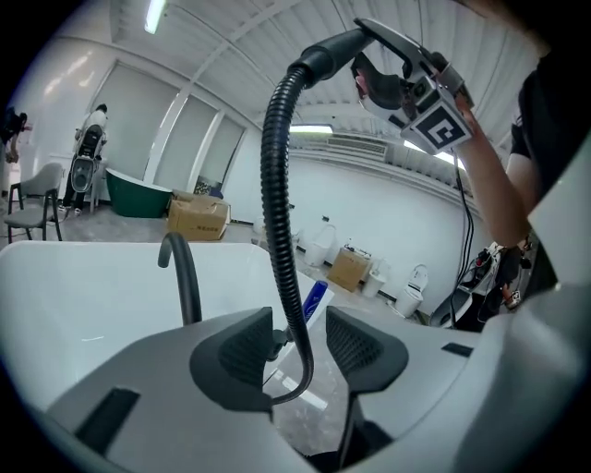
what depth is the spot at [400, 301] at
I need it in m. 2.30
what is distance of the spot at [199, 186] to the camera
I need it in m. 2.81
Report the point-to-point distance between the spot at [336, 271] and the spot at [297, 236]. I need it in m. 1.34
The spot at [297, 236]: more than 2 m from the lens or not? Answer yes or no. Yes.
